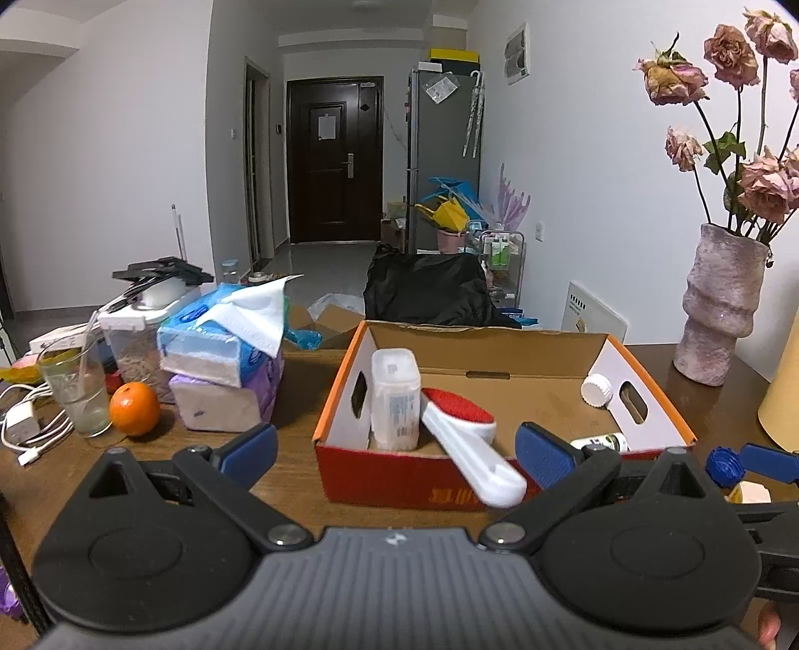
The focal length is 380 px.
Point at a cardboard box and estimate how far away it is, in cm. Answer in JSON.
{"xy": [520, 375], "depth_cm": 46.6}
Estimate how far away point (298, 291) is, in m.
2.91
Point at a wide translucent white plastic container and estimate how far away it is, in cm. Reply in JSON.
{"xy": [395, 371], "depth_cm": 33.0}
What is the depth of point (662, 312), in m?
0.85
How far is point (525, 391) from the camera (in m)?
0.44
